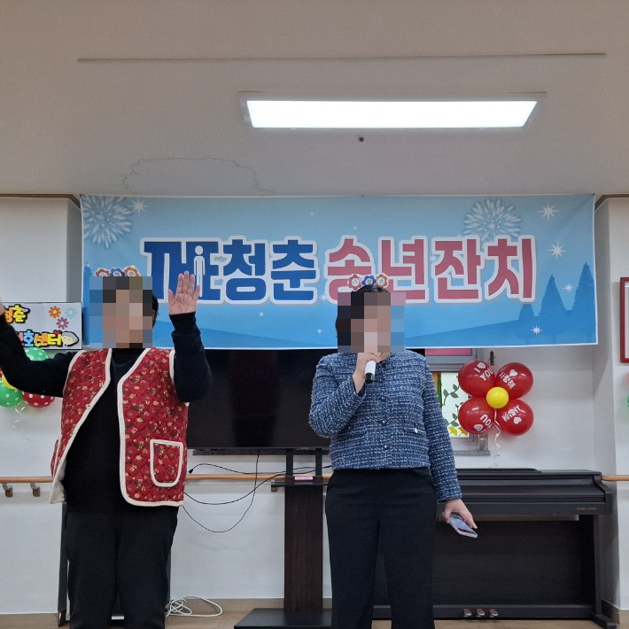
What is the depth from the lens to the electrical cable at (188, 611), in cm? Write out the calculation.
Edges: (166, 606), (223, 609)
Real size across the line of sight ≈ 34.0 cm
Size in the image = sqrt((223 - 166)^2 + (609 - 606)^2) = 57 px
Focal length ≈ 750 px
Depth = focal length * real size / size in the image = 750 * 34.0 / 57 = 447.4 cm
